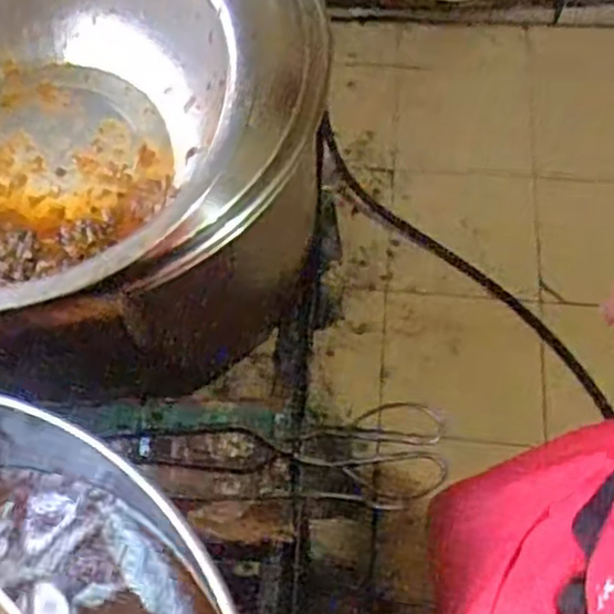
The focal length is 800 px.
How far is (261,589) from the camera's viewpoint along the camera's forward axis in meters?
0.728

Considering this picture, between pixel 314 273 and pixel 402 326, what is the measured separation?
201 mm

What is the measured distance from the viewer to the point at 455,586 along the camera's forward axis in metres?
0.741

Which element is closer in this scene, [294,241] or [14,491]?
[14,491]

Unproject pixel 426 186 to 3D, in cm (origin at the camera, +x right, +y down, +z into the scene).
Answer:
(26.2, -26.6, 182.0)

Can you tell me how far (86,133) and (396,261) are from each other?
1067 millimetres

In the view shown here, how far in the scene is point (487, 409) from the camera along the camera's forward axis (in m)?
1.503

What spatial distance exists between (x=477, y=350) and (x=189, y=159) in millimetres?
1083

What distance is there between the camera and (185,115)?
0.620 m

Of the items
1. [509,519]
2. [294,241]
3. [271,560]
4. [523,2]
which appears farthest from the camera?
[523,2]

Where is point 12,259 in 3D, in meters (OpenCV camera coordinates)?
(-0.215, -0.034, 0.572)

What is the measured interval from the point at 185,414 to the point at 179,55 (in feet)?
1.119

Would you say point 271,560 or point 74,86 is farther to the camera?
point 271,560

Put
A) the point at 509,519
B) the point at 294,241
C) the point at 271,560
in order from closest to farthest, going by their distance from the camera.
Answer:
1. the point at 509,519
2. the point at 271,560
3. the point at 294,241

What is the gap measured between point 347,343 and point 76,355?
84.2cm

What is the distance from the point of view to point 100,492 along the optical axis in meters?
0.644

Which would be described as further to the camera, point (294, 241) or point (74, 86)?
point (294, 241)

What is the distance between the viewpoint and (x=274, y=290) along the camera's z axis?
156.3 centimetres

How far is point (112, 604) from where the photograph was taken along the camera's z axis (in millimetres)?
613

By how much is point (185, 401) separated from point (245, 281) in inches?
30.46

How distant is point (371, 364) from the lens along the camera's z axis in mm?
1538

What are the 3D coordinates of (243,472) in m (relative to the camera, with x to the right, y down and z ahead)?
(-0.062, 0.160, 0.763)

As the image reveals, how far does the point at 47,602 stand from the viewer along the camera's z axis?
614 mm
